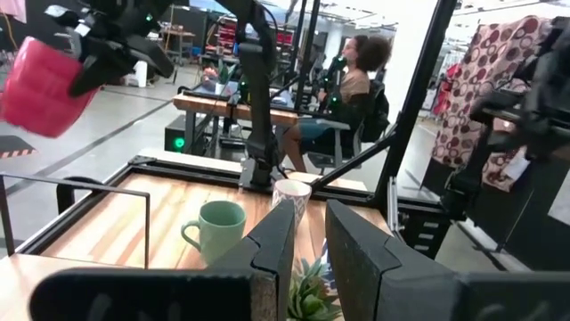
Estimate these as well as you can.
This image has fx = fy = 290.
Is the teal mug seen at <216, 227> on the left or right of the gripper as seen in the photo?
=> left
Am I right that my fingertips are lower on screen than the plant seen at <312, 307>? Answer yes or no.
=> no
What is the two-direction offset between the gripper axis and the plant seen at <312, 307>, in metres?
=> right by 0.02 metres; down by 0.25 metres
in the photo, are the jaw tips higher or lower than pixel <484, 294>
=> higher
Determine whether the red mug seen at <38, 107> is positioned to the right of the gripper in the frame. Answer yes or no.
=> no
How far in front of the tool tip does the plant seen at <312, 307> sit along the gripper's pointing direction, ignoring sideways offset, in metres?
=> 0.19 metres
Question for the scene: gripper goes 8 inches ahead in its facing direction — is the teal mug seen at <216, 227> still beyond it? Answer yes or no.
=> yes
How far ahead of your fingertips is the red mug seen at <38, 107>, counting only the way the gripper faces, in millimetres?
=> 250 millimetres
